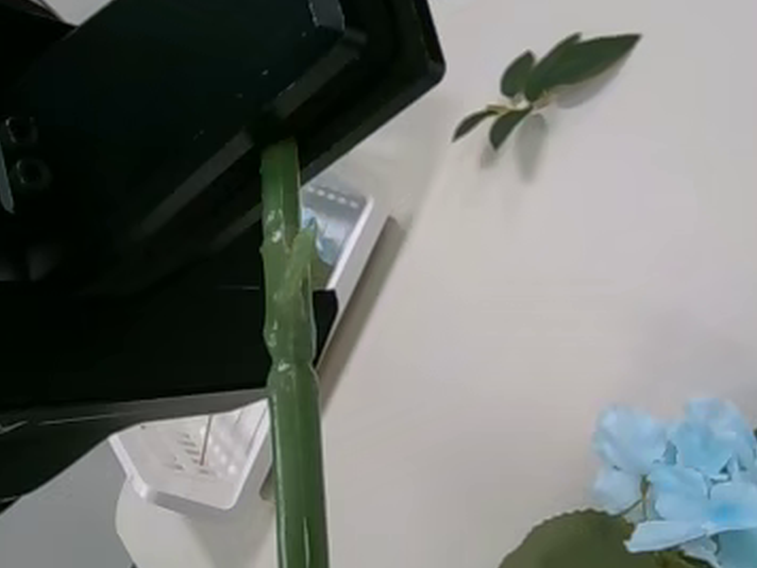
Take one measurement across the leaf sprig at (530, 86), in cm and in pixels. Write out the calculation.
Actual span ≈ 15.2 cm
Edge pixels: (455, 141), (600, 36)
Apparent span = √((600 - 455)² + (141 - 36)²) = 179 px
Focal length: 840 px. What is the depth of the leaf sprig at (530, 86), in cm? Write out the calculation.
Distance = focal length × actual span / apparent span = 840 × 15.2 / 179 = 71.3 cm
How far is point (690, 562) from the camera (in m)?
0.403
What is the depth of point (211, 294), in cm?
14.3
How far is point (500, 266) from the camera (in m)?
0.645
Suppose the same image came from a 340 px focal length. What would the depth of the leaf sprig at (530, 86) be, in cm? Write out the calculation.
Distance = focal length × actual span / apparent span = 340 × 15.2 / 179 = 28.9 cm
